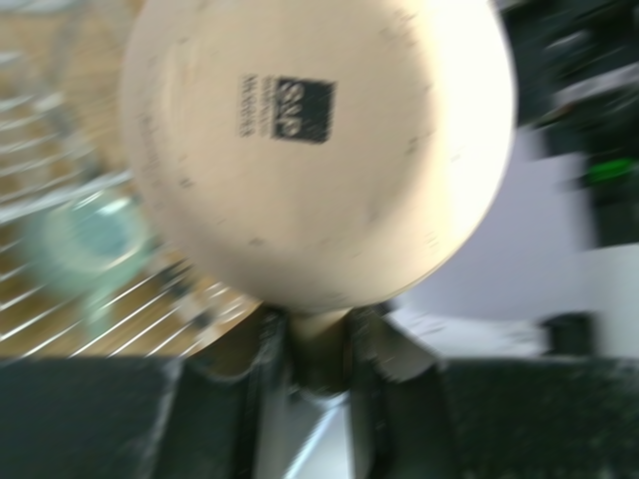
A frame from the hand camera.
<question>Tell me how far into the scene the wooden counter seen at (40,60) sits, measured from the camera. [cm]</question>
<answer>Maybe 48.7 centimeters.</answer>
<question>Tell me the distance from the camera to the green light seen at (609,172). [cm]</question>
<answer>It's about 29.4 centimeters away.</answer>
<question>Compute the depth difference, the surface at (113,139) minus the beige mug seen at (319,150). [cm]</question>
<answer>Around 43.7 centimeters deeper.</answer>
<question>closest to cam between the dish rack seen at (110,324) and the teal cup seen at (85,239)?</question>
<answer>The teal cup is the nearer one.</answer>
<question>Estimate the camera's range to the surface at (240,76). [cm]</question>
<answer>Somewhere near 7.5 centimeters.</answer>
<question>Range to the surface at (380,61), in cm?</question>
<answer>About 7.6 centimeters from the camera.</answer>
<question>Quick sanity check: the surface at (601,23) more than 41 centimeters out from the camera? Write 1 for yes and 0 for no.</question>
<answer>0</answer>
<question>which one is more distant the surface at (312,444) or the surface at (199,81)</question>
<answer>Probably the surface at (312,444).</answer>
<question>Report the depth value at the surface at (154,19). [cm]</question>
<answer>It's about 7.7 centimeters away.</answer>
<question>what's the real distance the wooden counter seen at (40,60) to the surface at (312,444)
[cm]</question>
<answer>The distance is about 63.1 centimeters.</answer>
